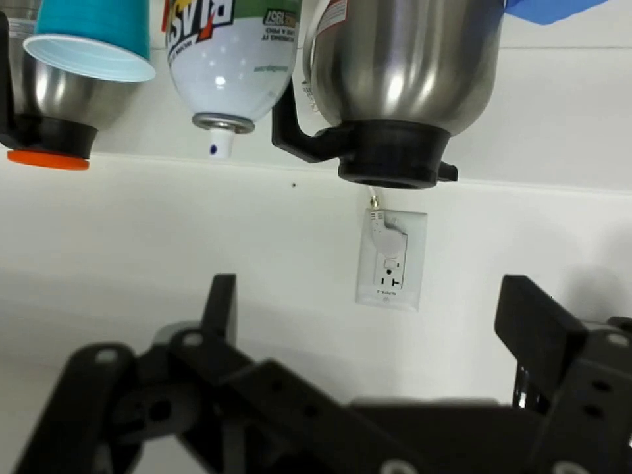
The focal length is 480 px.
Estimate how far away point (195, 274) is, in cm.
64.9
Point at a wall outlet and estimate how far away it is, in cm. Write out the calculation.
Location: (390, 280)
Edge pixels: (387, 306), (396, 211)
Apparent size = √((396 − 387)² + (306 − 211)²) = 95 px
True size ≈ 11.3 cm
Depth = focal length × true size / apparent size = 480 × 11.3 / 95 = 57.1 cm
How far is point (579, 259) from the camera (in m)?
0.517
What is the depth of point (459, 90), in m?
0.391
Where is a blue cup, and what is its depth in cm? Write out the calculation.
Location: (91, 41)
Edge pixels: (25, 41), (149, 41)
Apparent size = 149 − 25 = 124 px
True size ≈ 8.5 cm
Depth = focal length × true size / apparent size = 480 × 8.5 / 124 = 32.9 cm
